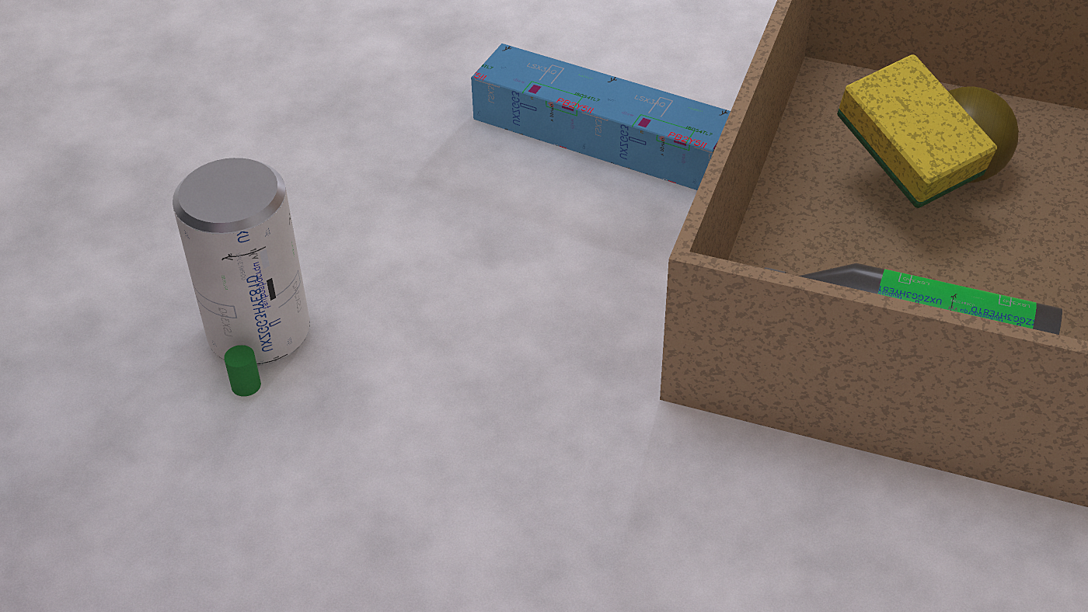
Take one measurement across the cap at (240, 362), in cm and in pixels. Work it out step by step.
Physical size: about 3.2 cm
Edges: (236, 345), (249, 395)
Apparent size = sqrt((249 - 236)^2 + (395 - 345)^2) = 52 px
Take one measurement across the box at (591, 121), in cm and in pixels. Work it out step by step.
Physical size: about 6.0 cm
Edges: (582, 153), (606, 75)
Apparent size = sqrt((606 - 582)^2 + (153 - 75)^2) = 82 px
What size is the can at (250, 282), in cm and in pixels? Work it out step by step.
Physical size: about 13.2 cm
Edges: (220, 160), (270, 362)
Apparent size = sqrt((270 - 220)^2 + (362 - 160)^2) = 208 px
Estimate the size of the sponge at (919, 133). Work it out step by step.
Physical size: about 9.6 cm
Edges: (869, 74), (963, 185)
Apparent size = sqrt((963 - 869)^2 + (185 - 74)^2) = 145 px
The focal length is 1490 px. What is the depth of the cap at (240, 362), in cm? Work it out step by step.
Depth = focal length * physical size / apparent size = 1490 * 3.2 / 52 = 91.7 cm
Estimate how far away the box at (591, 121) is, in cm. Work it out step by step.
Depth = focal length * physical size / apparent size = 1490 * 6.0 / 82 = 109.0 cm
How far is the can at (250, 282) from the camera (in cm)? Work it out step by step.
Depth = focal length * physical size / apparent size = 1490 * 13.2 / 208 = 94.6 cm
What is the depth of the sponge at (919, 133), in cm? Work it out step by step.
Depth = focal length * physical size / apparent size = 1490 * 9.6 / 145 = 98.6 cm
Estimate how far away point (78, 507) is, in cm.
86.3
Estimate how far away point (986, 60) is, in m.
1.103
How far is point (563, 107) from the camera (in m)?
1.058
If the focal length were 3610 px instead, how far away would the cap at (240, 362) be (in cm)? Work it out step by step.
Depth = focal length * physical size / apparent size = 3610 * 3.2 / 52 = 222.2 cm
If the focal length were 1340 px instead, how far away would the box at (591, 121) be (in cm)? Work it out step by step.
Depth = focal length * physical size / apparent size = 1340 * 6.0 / 82 = 98.0 cm
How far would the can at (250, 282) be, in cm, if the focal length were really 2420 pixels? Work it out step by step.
Depth = focal length * physical size / apparent size = 2420 * 13.2 / 208 = 153.6 cm
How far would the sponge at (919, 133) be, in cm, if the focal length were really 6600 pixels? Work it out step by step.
Depth = focal length * physical size / apparent size = 6600 * 9.6 / 145 = 437.0 cm
